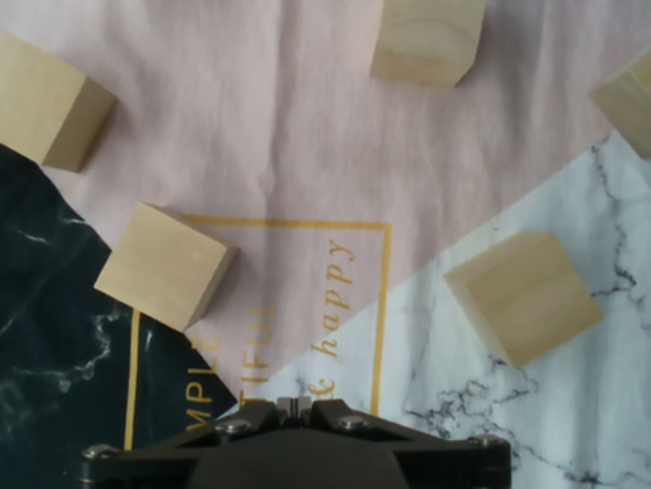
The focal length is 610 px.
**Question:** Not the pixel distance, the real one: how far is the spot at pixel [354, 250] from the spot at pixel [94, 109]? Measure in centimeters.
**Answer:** 19.5 centimeters.

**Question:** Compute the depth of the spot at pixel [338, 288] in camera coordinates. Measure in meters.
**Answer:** 0.424 meters.

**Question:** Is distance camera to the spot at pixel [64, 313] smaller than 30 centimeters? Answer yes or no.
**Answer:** No.

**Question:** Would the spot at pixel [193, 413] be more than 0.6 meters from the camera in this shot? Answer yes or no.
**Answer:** No.

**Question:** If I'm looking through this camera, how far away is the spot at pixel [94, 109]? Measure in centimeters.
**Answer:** 39.2 centimeters.

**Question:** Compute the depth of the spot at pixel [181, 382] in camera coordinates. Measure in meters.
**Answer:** 0.420 meters.

